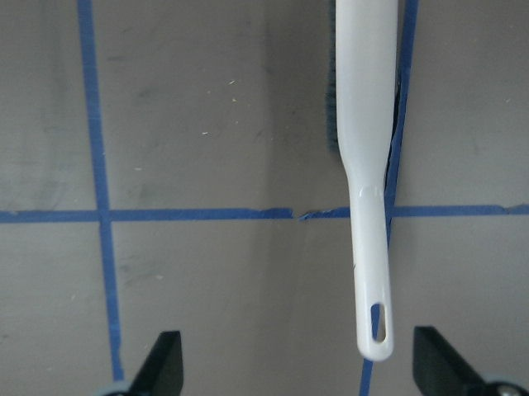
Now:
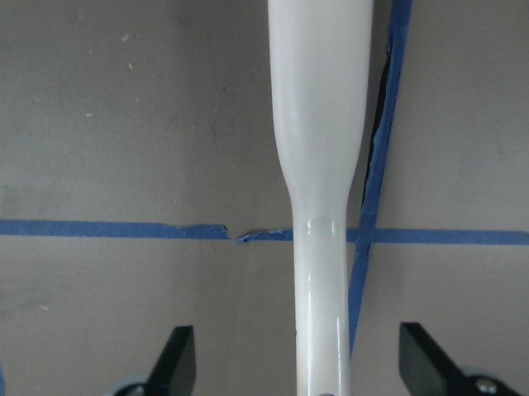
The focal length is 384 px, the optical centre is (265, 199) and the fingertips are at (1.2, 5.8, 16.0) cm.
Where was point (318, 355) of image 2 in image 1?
[370, 280]
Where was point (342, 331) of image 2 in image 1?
[385, 266]
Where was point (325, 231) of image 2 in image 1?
[372, 195]
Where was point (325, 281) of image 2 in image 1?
[373, 231]
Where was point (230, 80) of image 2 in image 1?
[297, 107]
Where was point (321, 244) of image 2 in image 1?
[370, 205]
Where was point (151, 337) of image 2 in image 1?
[235, 297]
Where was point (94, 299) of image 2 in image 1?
[196, 268]
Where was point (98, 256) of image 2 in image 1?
[202, 235]
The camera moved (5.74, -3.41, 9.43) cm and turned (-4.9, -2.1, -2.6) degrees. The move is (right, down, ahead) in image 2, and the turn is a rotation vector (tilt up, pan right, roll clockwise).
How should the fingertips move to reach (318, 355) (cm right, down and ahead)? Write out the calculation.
In image 1: (370, 280)
Lens distortion: small
Without the rotation = (370, 280) rotated by (4.9, 2.1, 2.6) degrees = (381, 252)
Disparity in y = 252 − 355 = -103 px
Pixels from centre = 252 − 199 = 53 px
Depth = (focal length × move down − pixels from centre × move ahead) / disparity = (384 × (-3.41) − 53 × 9.43) / (-103) = (-1309.44 − 499.79) / (-103) = -1809.23 / (-103) = 17.6 cm
Right of the camera = (x − centre x) × depth / focal length = (318 − 265) × 17.6 / 384 = 2.4 cm
Down from the camera = (y − centre y) × depth / focal length = (355 − 199) × 17.6 / 384 = 7.2 cm
Offset = (right, down, depth) − fingertips = (2.4, 7.2, 17.6) − (1.2, 5.8, 16.0) = (1.2, 1.4, 1.6) cm
Between the fingers? maybe
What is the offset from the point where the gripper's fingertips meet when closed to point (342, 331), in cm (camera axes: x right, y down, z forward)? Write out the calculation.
In image 1: (385, 266)
Lens distortion: small
Without the rotation = (385, 266) rotated by (4.9, 2.1, 2.6) degrees = (397, 239)
Disparity in y = 239 − 331 = -92 px
Pixels from centre = 239 − 199 = 40 px
Depth = (focal length × move down − pixels from centre × move ahead) / disparity = (384 × (-3.41) − 40 × 9.43) / (-92) = (-1309.44 − 377.2) / (-92) = -1686.64 / (-92) = 18.3 cm
Right of the camera = (x − centre x) × depth / focal length = (342 − 265) × 18.3 / 384 = 3.7 cm
Down from the camera = (y − centre y) × depth / focal length = (331 − 199) × 18.3 / 384 = 6.3 cm
Offset = (right, down, depth) − fingertips = (3.7, 6.3, 18.3) − (1.2, 5.8, 16.0) = (2.5, 0.5, 2.3) cm
Between the fingers? no
